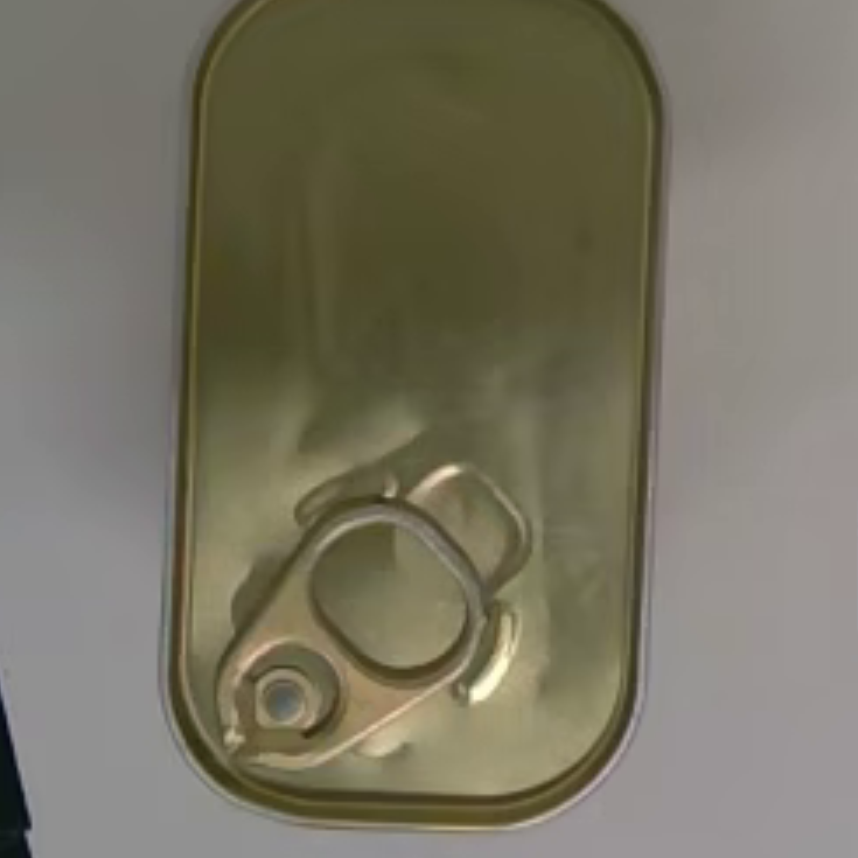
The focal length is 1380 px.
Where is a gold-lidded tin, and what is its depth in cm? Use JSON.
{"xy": [429, 236], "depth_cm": 16.1}
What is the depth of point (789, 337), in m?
0.213
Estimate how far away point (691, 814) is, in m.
0.212
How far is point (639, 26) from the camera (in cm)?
21.1
